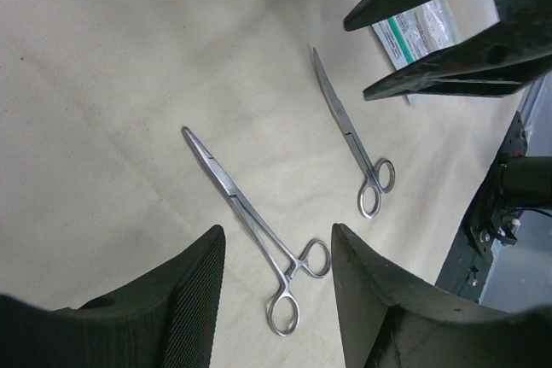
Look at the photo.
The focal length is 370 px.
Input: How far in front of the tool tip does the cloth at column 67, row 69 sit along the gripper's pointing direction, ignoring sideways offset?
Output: That'd be 48 mm.
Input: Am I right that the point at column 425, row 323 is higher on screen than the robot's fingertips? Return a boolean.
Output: False.
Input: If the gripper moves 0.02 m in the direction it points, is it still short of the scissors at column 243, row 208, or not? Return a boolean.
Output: true
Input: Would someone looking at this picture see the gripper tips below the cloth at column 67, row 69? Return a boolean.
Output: True.
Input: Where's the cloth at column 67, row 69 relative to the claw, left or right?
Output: Hmm, left.
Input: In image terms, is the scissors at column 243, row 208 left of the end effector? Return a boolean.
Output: true
